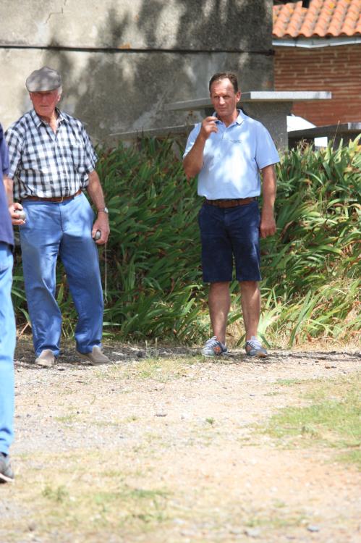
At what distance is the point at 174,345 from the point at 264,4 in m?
9.30

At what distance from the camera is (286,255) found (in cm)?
1808

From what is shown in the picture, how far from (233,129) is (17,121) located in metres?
1.51

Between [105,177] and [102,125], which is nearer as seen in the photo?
[105,177]

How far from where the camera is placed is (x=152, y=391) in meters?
12.4

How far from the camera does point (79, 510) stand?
778cm

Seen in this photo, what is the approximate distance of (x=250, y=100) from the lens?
19.4 m

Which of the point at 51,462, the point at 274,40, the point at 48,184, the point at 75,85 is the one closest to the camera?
the point at 51,462

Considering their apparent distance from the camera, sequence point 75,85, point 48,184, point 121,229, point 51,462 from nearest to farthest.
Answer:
point 51,462
point 48,184
point 121,229
point 75,85

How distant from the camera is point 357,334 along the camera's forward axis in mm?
16766

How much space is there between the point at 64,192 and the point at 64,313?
2.63 m

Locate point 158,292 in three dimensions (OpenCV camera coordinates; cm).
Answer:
(-18, 17, 1698)

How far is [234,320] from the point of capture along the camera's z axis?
16.4 metres

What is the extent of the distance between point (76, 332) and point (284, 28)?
96.0 feet

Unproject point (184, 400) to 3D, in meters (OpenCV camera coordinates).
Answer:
(0.02, 0.73, 11.84)

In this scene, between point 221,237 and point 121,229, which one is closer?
point 221,237

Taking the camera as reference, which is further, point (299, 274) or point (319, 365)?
point (299, 274)

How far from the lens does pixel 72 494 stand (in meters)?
8.19

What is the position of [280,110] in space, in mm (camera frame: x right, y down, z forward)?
(964, -1554, 20141)

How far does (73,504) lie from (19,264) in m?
9.34

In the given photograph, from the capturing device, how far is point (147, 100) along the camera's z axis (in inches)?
947

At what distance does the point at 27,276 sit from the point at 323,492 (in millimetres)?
6374

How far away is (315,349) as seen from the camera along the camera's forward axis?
1616 centimetres
